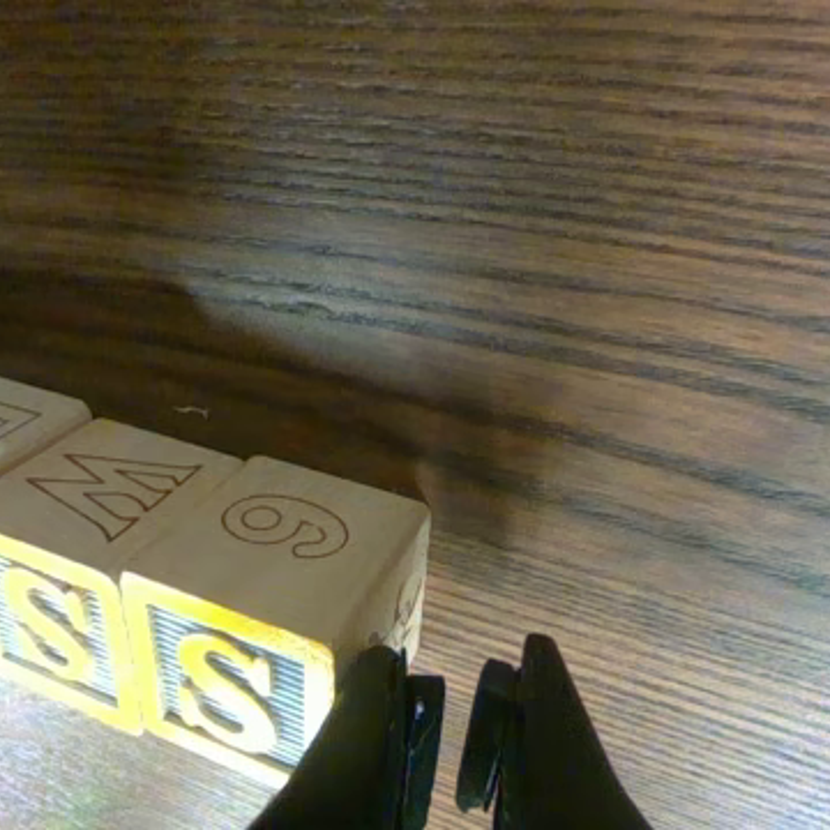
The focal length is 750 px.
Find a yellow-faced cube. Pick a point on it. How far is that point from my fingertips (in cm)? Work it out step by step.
Where the fingertips would meet: at (406, 688), depth ≈ 9.5 cm
Yellow-faced cube: at (49, 529), depth ≈ 9.9 cm
Ahead = object depth - fingertip depth = 9.9 - 9.5 = 0.4 cm
Right of the fingertips ≈ -4.7 cm
Down from the fingertips ≈ -2.0 cm
Straight-line distance = √(ahead² + right² + down²) = √(0.4² + (-4.7)² + (-2.0)²) = 5.1 cm
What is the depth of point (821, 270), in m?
0.076
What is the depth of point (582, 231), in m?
0.083
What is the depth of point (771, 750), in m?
0.105
